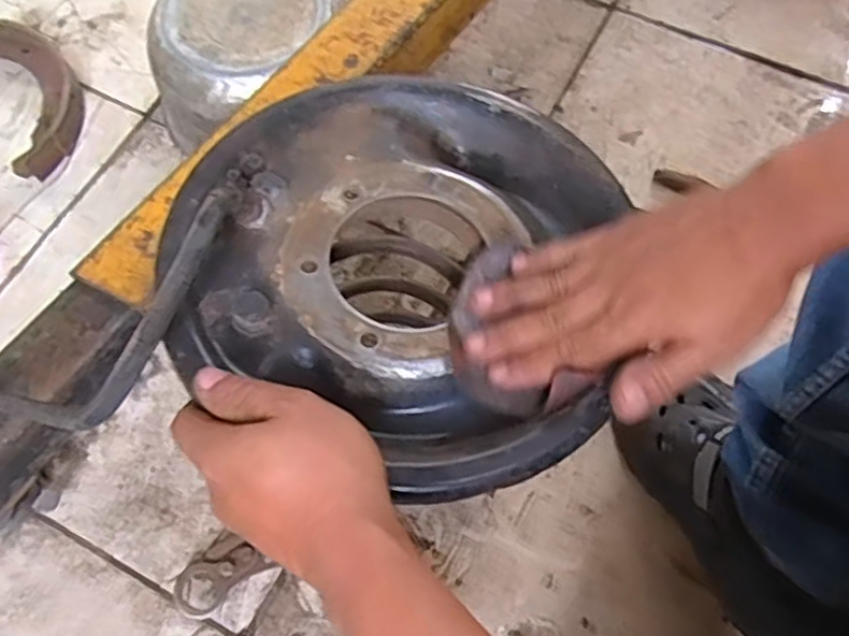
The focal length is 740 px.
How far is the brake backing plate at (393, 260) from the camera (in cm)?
42.5
